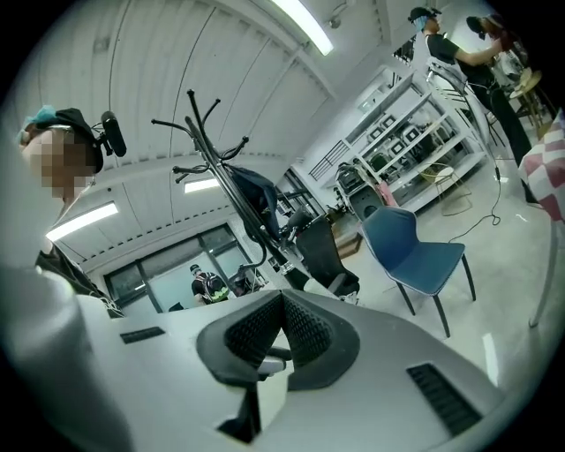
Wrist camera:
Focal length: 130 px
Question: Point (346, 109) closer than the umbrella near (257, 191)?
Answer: no

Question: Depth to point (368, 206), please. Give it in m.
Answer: approximately 1.31 m

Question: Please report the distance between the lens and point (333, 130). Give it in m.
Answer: approximately 5.26 m

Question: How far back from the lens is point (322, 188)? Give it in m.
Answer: approximately 6.61 m

